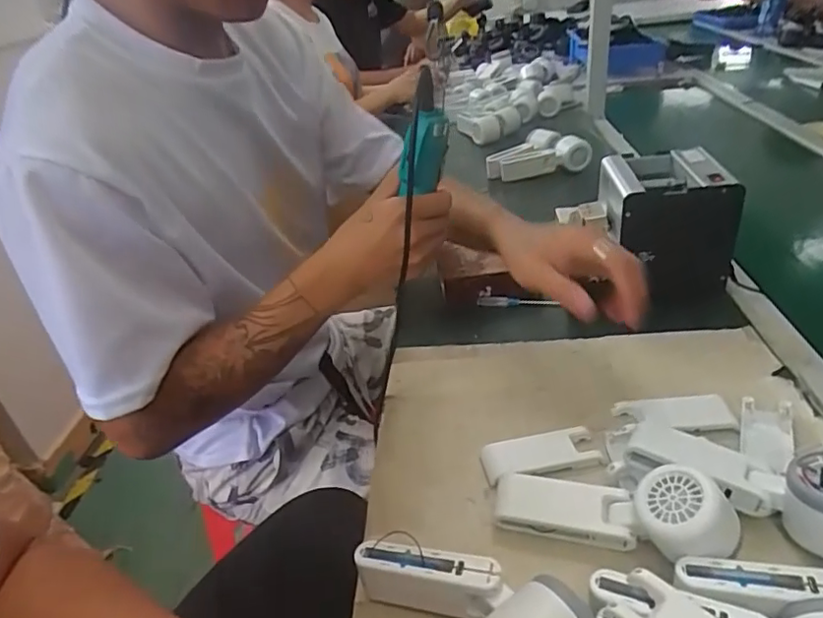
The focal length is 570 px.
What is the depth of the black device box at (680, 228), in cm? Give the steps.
Edges: (598, 200), (744, 200)
Real span ≈ 17.9 cm
Span in pixels = 744 - 598 = 146 px
Depth = focal length · real span / span in pixels = 570 · 17.9 / 146 = 69.9 cm
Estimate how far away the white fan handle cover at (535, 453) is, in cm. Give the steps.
Edges: (485, 477), (601, 451)
Real span ≈ 10.5 cm
Span in pixels = √((601 - 485)² + (477 - 451)²) = 119 px
Depth = focal length · real span / span in pixels = 570 · 10.5 / 119 = 50.3 cm
